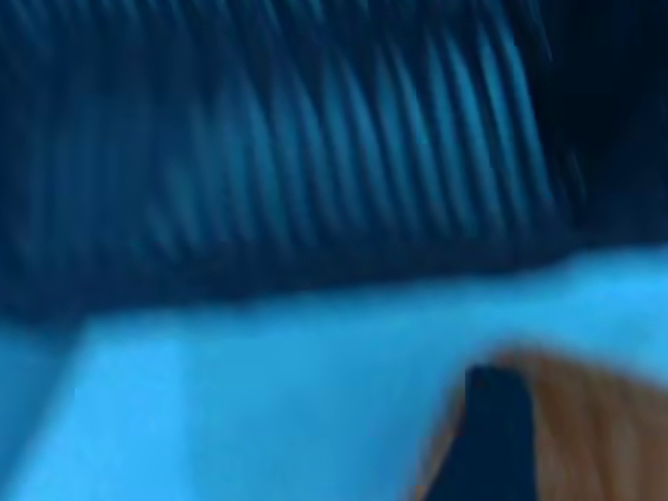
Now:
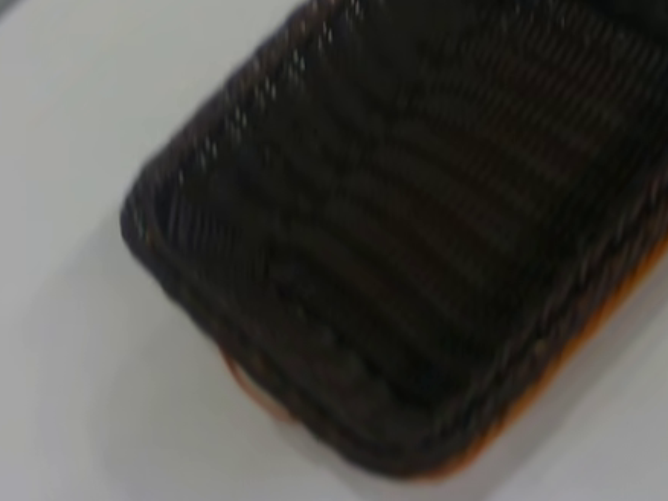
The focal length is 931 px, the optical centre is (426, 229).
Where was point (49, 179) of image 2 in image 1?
out of view
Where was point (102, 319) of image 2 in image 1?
out of view
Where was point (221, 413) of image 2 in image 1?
out of view
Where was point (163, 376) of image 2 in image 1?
out of view
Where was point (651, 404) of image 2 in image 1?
out of view
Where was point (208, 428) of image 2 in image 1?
out of view
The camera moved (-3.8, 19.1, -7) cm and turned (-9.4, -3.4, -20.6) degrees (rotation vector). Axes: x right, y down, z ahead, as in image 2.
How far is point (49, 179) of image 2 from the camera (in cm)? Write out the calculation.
In image 1: out of view, so can't triangulate
Estimated depth ≈ 57.4 cm
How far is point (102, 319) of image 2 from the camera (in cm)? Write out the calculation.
In image 1: out of view, so can't triangulate
Estimated depth ≈ 52.6 cm
